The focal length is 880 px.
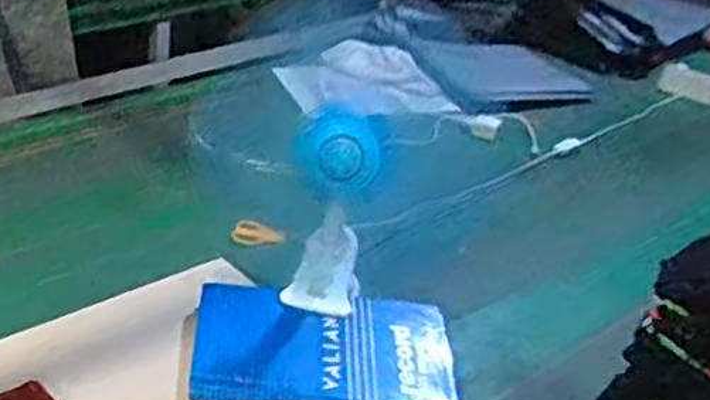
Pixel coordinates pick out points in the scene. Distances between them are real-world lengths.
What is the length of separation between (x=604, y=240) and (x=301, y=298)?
362mm

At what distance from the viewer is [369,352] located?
37.77 inches

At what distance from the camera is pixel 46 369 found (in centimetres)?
87.3

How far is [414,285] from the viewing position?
4.235 ft

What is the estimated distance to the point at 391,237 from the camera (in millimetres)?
1337

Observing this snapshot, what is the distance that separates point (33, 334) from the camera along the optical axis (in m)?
0.91

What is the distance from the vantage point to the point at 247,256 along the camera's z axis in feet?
3.81

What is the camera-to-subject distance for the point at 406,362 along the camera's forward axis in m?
0.95

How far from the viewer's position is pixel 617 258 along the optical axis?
1.05m

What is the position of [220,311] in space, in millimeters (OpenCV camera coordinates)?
(-154, 127, 982)

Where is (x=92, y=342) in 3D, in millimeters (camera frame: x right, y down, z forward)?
(-287, 155, 920)

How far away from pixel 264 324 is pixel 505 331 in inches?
11.24

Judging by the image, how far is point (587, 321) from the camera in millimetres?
980

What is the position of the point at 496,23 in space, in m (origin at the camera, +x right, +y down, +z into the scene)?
(0.288, -0.367, 2.016)
